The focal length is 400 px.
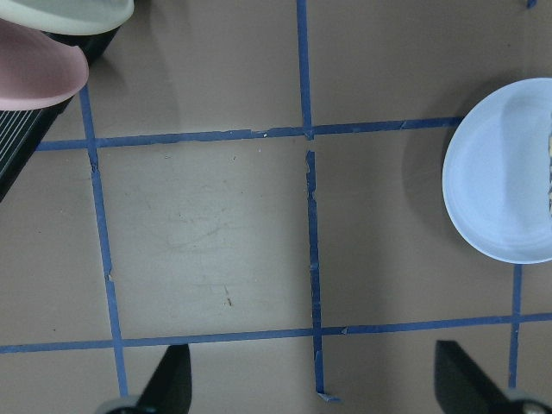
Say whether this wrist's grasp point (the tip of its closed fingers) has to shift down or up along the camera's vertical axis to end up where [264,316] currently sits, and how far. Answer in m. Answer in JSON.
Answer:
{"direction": "down", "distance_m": 0.072}

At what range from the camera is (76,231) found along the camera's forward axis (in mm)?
458

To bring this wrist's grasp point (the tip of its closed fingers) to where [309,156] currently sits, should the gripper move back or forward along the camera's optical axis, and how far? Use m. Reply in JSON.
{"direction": "forward", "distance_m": 0.287}

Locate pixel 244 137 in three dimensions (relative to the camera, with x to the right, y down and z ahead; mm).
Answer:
(-37, -79, 442)

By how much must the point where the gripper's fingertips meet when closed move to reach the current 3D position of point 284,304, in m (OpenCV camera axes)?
(-0.005, 0.056, 0.317)

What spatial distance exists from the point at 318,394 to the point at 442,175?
0.30 meters

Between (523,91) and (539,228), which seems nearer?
(523,91)

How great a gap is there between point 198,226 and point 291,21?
0.24 meters

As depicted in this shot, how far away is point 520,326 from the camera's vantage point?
48.7 cm

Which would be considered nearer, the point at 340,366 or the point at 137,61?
the point at 137,61

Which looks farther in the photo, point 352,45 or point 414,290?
point 414,290

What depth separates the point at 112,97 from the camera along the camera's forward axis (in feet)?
1.42

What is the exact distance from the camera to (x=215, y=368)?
0.49m

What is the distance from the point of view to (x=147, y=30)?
0.42 m

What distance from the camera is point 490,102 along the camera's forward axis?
1.375 ft

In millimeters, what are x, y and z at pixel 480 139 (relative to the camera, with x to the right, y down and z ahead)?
(224, -77, 443)

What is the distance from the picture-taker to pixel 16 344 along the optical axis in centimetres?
48.1

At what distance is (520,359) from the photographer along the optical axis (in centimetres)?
49.4

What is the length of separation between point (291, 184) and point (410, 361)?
0.868ft

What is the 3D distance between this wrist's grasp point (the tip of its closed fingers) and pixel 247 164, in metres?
0.31

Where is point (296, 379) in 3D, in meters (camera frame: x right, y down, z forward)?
(0.022, 0.211, 0.494)

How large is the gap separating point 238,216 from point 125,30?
23.0 centimetres

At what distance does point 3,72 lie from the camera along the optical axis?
326mm

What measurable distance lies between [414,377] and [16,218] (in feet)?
1.67

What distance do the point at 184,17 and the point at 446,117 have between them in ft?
0.99
